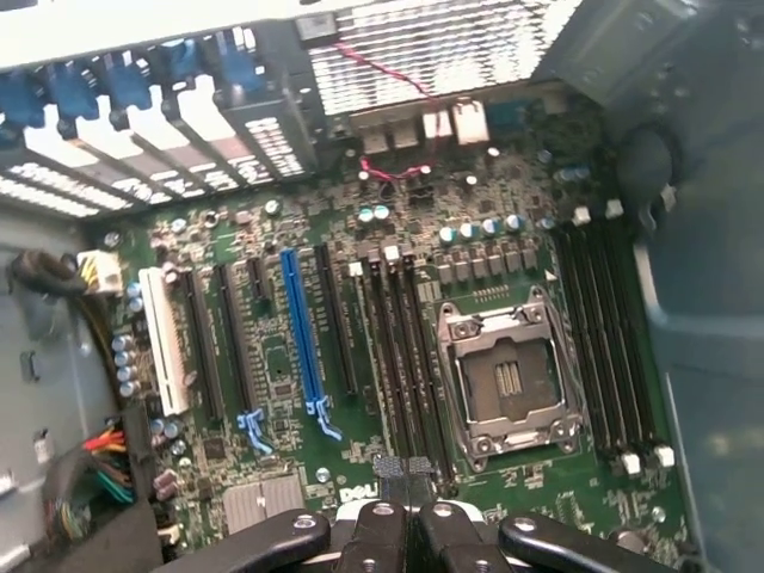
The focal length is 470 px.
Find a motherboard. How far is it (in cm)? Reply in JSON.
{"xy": [327, 325], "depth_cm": 28.7}
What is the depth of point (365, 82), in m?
0.227
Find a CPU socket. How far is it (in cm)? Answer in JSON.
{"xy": [510, 388], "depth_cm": 28.6}
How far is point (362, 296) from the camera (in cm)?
28.9
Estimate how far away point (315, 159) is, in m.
0.270
